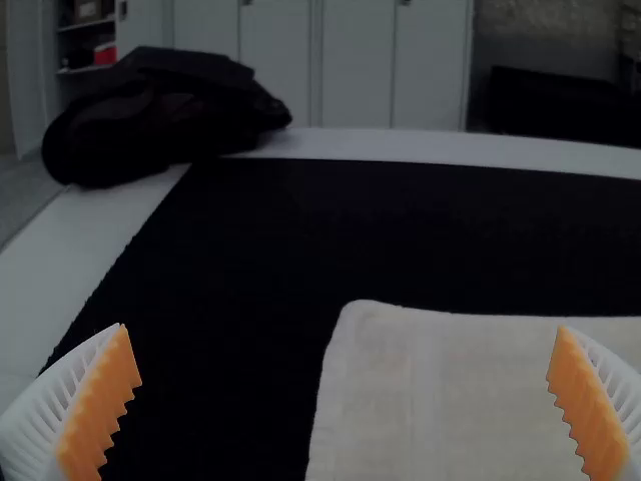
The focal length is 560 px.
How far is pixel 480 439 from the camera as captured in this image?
350 millimetres

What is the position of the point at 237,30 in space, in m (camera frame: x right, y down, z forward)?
(-0.725, -1.425, 3.261)

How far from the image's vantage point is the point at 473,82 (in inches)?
153.79

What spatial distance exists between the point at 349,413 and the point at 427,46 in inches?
129.11

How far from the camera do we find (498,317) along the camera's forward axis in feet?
1.59

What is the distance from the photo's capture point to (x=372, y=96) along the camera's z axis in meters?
3.48

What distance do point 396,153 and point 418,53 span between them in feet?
8.61

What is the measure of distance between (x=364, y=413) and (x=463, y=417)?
0.233ft

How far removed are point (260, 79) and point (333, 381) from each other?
3299 mm

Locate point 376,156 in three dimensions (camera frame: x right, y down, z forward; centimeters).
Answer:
(4.5, -15.9, 93.0)

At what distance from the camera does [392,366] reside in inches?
16.59

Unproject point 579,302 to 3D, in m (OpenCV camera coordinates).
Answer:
(0.230, 0.052, 0.508)

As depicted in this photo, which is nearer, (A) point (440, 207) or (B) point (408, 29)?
(A) point (440, 207)

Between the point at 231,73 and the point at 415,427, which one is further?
the point at 231,73

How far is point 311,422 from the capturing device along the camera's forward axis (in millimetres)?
367

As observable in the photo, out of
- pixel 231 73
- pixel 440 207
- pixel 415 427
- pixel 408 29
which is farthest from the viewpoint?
pixel 408 29

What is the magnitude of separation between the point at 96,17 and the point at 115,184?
328.4 centimetres

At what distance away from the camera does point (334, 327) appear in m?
0.47

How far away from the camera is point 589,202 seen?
2.460 ft

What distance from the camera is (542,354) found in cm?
43.5

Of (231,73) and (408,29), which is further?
(408,29)

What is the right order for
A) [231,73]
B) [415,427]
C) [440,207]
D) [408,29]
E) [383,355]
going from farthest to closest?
[408,29] → [231,73] → [440,207] → [383,355] → [415,427]

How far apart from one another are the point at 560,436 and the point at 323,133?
0.83 meters
